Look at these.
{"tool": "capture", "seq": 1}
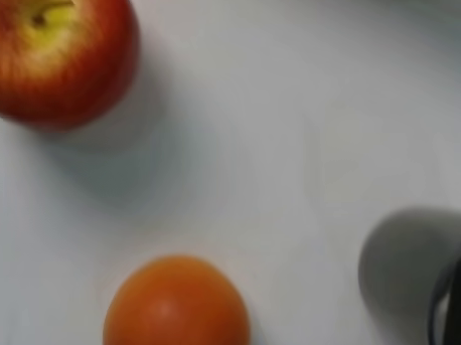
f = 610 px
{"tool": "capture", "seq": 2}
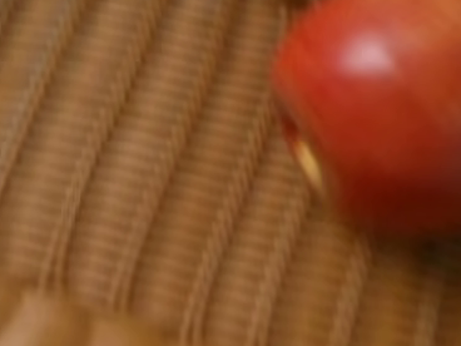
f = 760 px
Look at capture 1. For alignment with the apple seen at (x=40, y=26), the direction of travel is left.
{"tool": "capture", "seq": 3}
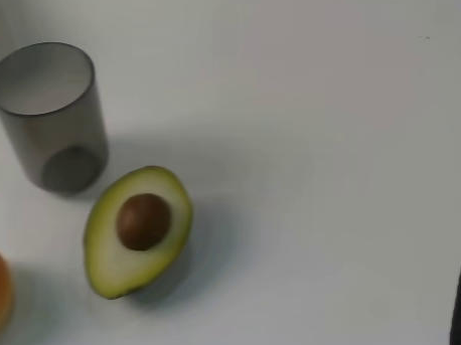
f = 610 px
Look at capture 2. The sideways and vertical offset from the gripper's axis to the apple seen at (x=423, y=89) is 7.2 cm right and 0.1 cm up.
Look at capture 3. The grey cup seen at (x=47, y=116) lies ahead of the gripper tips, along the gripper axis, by 25.6 cm.
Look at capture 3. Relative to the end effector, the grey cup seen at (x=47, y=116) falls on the left.
